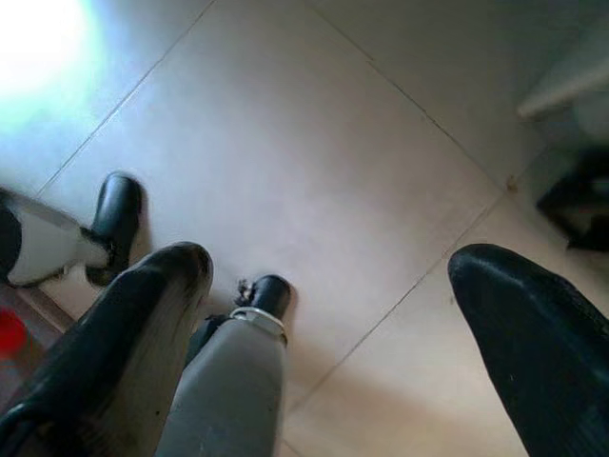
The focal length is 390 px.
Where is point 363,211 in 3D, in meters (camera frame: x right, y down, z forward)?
(0.100, -0.019, 0.637)

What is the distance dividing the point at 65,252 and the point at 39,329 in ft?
0.831

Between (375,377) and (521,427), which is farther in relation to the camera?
(375,377)

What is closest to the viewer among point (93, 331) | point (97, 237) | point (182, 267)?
point (93, 331)

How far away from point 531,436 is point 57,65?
77.2cm

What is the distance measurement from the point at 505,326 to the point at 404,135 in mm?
583

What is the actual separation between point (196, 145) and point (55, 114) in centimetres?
24.1

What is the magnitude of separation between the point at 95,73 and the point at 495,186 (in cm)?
68.0

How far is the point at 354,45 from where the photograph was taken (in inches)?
24.08

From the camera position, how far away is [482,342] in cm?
8.8

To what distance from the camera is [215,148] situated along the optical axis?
0.633 metres

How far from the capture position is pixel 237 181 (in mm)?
638

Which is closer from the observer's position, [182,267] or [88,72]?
[182,267]

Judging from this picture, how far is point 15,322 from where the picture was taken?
2.064 ft

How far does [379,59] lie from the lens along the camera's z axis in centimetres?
61.3

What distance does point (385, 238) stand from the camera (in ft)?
2.102

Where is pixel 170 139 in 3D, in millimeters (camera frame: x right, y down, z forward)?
(-217, -138, 635)

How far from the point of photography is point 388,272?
0.646 m

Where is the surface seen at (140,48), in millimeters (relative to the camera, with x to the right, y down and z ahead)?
(-262, -284, 622)

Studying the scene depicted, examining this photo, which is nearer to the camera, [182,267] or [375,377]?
[182,267]

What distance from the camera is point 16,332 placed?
62.3 centimetres

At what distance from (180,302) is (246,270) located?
0.578m

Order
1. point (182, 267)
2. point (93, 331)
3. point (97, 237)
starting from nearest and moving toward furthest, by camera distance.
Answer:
point (93, 331)
point (182, 267)
point (97, 237)
